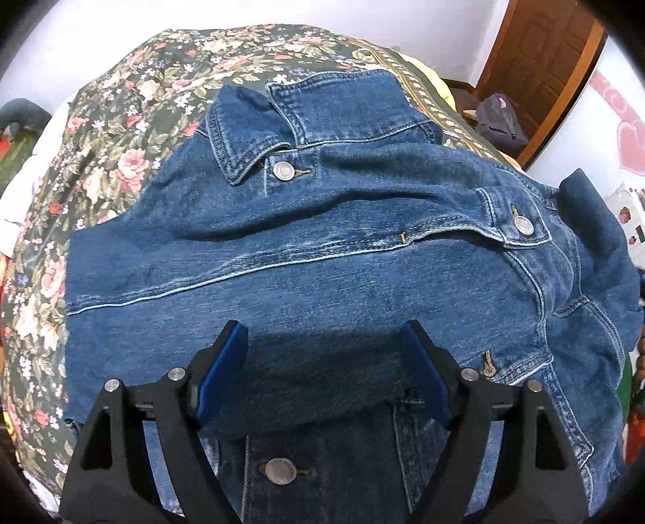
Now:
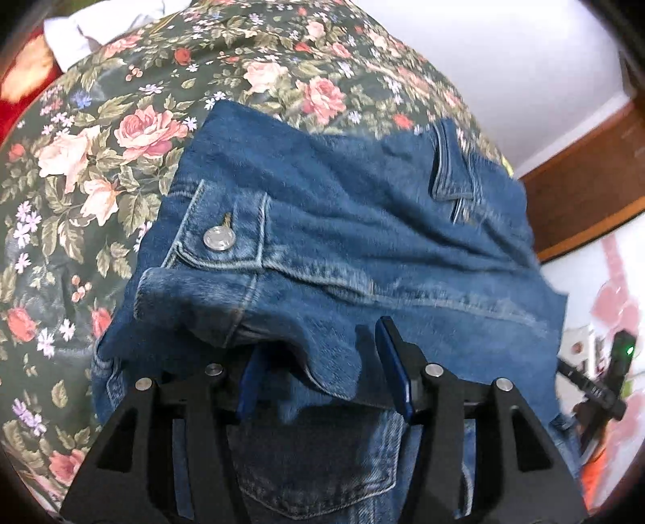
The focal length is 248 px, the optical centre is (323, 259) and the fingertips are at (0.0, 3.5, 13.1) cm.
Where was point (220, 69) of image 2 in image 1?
[76, 200]
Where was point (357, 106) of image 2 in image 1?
[156, 151]
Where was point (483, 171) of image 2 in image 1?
[300, 98]
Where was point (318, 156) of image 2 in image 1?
[118, 236]
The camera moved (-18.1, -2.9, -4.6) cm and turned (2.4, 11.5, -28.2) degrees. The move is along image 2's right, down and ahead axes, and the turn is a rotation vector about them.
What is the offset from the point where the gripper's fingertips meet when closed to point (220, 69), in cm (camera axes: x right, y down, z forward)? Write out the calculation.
Match in image 1: (76, 200)
Lens distortion: too large to triangulate
Depth by eye ≈ 18.7 cm
Right of the camera ≈ -10.8 cm
Down from the camera ≈ -19.9 cm
From the fingertips = (right, down, depth) - fingertips = (-10.8, -19.9, 18.7) - (0.0, 3.5, 13.1) = (-10.8, -23.4, 5.6) cm
Between the fingers? no
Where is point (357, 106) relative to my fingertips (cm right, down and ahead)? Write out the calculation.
Match in image 1: (156, 151)
Lens distortion: too large to triangulate
Depth by eye ≈ 22.6 cm
Right of the camera ≈ 3.7 cm
Down from the camera ≈ -16.2 cm
From the fingertips = (right, down, depth) - fingertips = (3.7, -16.2, 22.6) - (0.0, 3.5, 13.1) = (3.7, -19.7, 9.5) cm
Between the fingers? no
